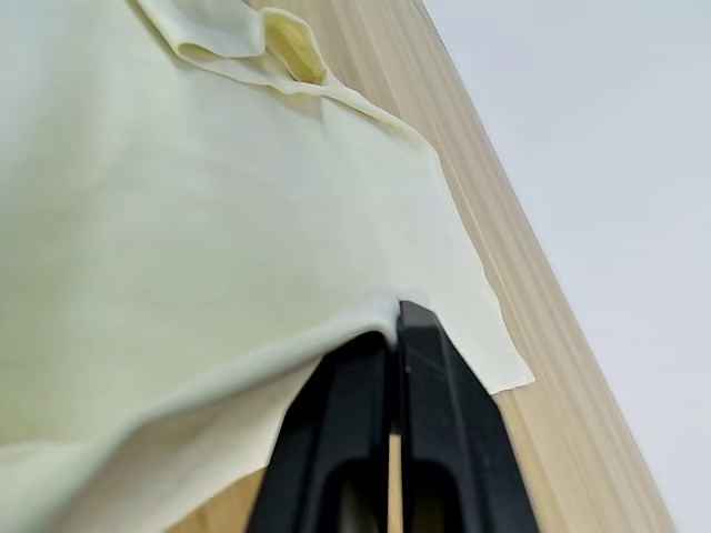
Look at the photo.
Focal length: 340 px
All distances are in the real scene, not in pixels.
Pixel (210, 34) lies at a distance from pixel (334, 137) of about 114 millimetres.
In the depth comparison of pixel (294, 78) and pixel (397, 134), the closer one is pixel (294, 78).
Pixel (334, 137) sits 302 millimetres from the camera.
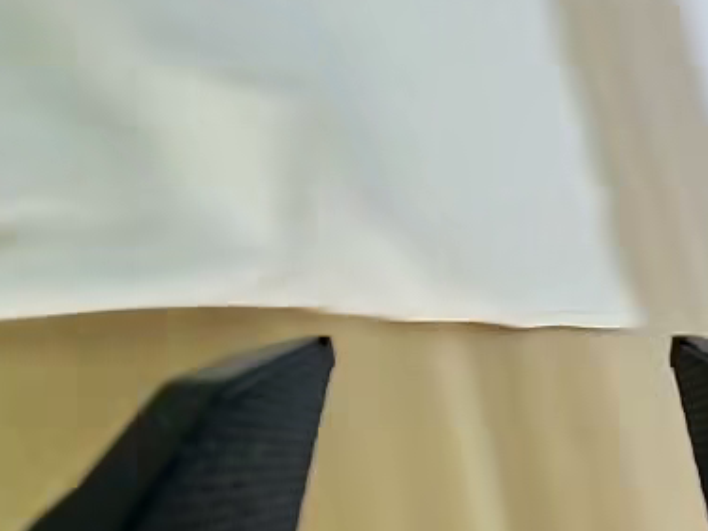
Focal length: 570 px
Pixel (166, 420) lies at a distance from pixel (279, 370) of about 17 millimetres.
Pixel (302, 377) sits 89 millimetres from the camera.
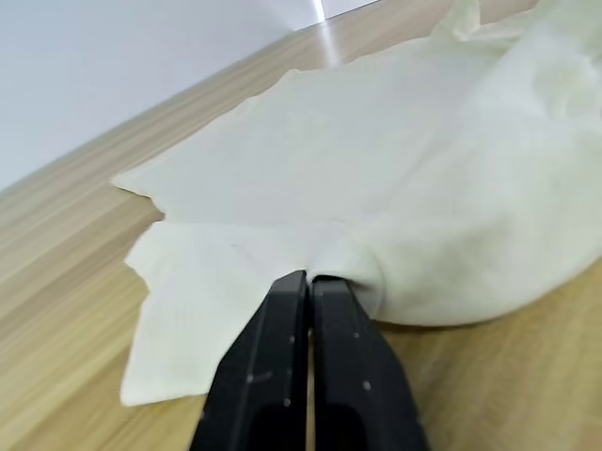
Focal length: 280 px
Pixel (179, 210) lies at a distance from pixel (13, 239) of about 245 millimetres.
Pixel (179, 147) sits 339 millimetres from the camera.
